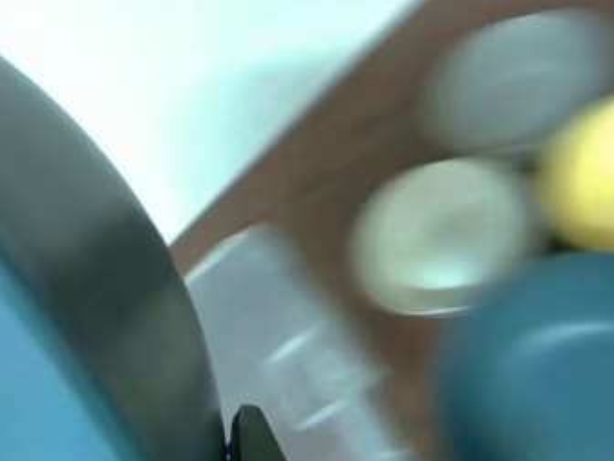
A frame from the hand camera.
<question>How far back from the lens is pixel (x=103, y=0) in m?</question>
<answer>0.45</answer>
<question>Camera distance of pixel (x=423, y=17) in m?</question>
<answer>0.60</answer>
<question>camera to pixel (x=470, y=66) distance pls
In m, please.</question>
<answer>0.54</answer>
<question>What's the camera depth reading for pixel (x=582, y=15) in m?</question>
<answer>0.51</answer>
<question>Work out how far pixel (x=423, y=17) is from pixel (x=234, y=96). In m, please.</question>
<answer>0.20</answer>
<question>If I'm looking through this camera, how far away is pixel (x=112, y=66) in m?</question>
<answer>0.48</answer>
